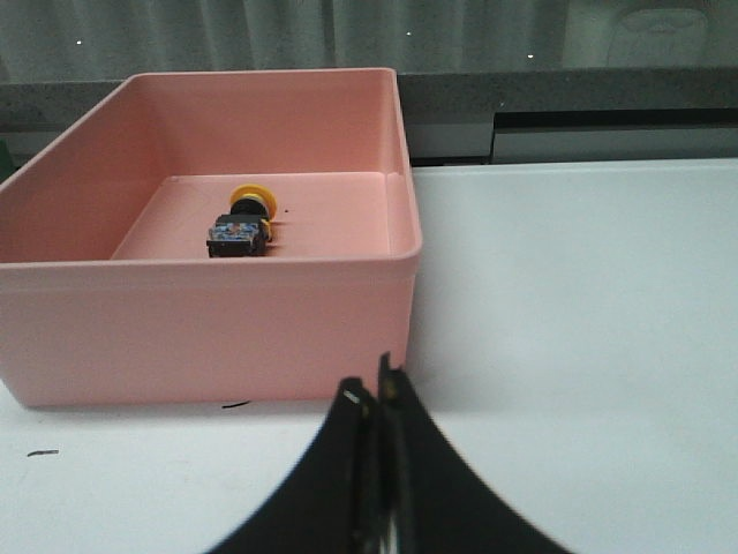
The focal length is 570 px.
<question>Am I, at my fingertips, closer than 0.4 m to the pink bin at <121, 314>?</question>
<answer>Yes.</answer>
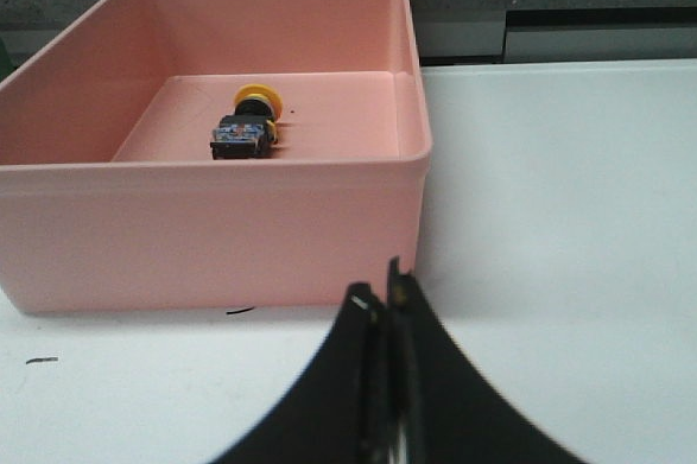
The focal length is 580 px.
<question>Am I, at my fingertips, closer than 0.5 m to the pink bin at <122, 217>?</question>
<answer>Yes.</answer>
